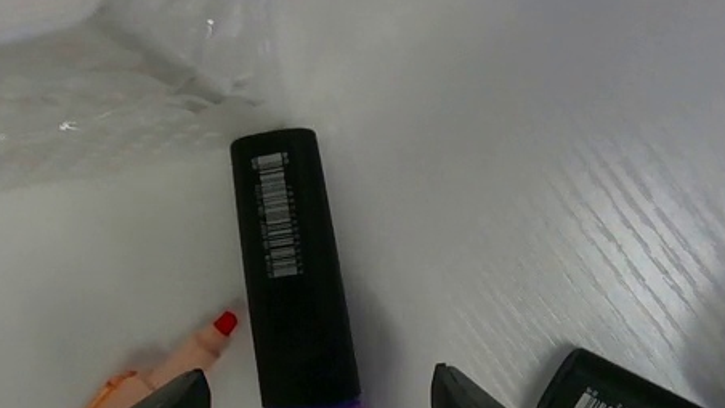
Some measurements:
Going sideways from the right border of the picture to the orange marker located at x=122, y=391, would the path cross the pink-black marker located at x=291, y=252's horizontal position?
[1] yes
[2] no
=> 1
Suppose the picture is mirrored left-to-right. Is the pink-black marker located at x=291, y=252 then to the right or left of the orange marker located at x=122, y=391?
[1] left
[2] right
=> 1
